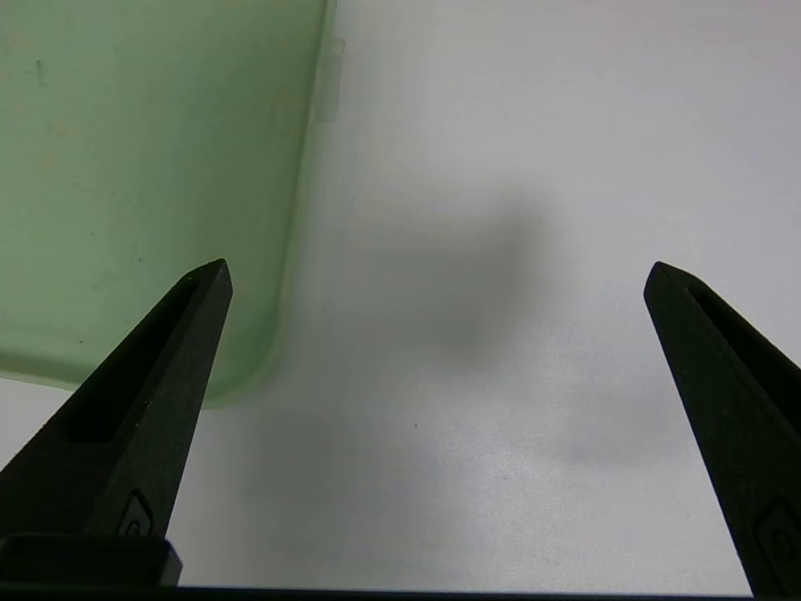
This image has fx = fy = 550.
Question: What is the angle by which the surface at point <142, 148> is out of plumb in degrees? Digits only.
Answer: 89

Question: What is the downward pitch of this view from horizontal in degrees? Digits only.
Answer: 87

